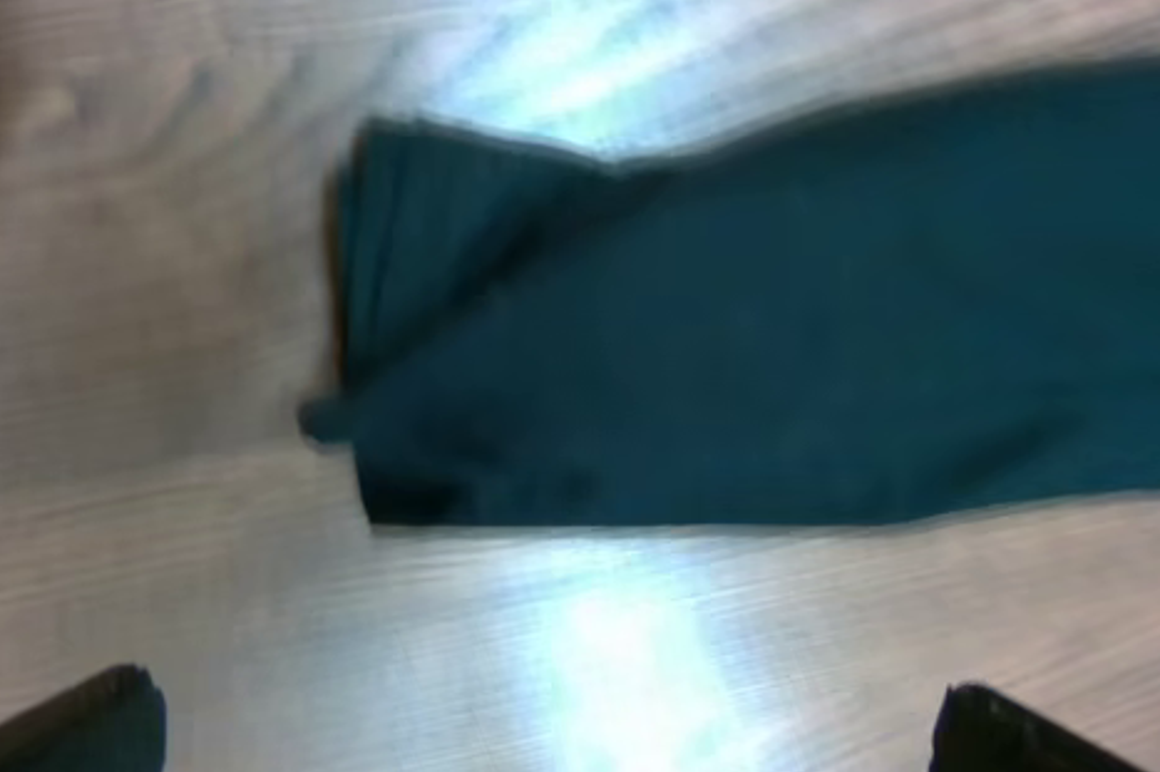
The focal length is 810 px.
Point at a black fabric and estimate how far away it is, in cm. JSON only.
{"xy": [974, 299], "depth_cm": 28.8}
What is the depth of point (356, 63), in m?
0.247
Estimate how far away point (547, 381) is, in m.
0.267
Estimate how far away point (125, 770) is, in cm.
8.7
